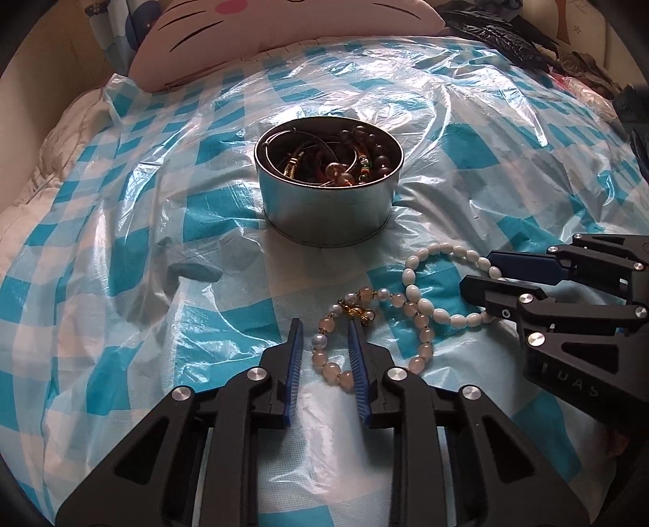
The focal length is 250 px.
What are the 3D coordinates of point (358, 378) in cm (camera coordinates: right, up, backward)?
(1.4, -4.3, -8.8)

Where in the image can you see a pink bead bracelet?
(424, 336)

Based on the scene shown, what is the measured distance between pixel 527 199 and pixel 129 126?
2.347ft

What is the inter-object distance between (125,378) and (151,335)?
0.036 m

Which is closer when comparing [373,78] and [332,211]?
[332,211]

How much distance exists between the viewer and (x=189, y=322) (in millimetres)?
120

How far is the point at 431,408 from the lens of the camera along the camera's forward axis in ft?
0.194

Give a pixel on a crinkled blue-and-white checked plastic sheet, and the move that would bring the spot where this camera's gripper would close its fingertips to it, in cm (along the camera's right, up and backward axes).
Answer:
(466,161), offset (12.4, 12.2, -4.5)

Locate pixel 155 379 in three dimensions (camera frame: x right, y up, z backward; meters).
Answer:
(-0.090, -0.062, -0.102)

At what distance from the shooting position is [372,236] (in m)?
0.159

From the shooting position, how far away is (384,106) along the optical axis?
240mm

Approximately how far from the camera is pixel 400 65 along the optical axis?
32.3 centimetres

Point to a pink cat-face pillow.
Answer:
(283, 24)

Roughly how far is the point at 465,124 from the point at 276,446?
28.9 cm

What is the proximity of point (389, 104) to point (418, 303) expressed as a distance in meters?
0.242

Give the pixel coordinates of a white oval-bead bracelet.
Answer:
[410, 276]

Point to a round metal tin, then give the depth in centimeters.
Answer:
(328,219), 14.1 centimeters

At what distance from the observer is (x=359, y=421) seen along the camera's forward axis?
0.296 ft

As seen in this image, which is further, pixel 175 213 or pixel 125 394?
pixel 175 213

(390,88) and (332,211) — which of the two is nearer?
(332,211)

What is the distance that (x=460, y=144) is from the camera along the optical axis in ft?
0.599

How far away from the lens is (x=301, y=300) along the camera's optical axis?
134 mm
